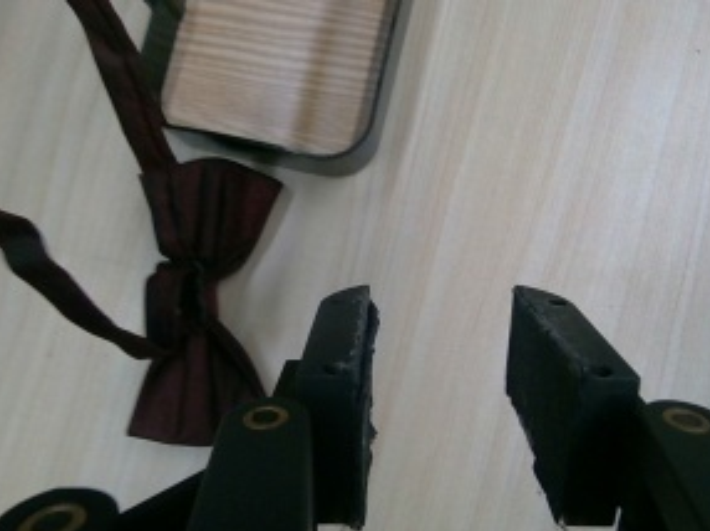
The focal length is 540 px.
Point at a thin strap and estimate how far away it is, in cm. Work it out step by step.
Pixel: (18, 249)
Endpoints: (10, 269), (37, 228)
Apparent span = √((37 - 10)² + (269 - 228)²) = 49 px
True span ≈ 1.3 cm
Depth = focal length · true span / apparent span = 540 · 1.3 / 49 = 14.3 cm
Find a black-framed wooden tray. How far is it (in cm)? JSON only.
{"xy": [279, 75], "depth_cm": 23.1}
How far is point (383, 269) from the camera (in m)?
0.234
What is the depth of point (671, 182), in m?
0.228
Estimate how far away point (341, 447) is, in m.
0.077
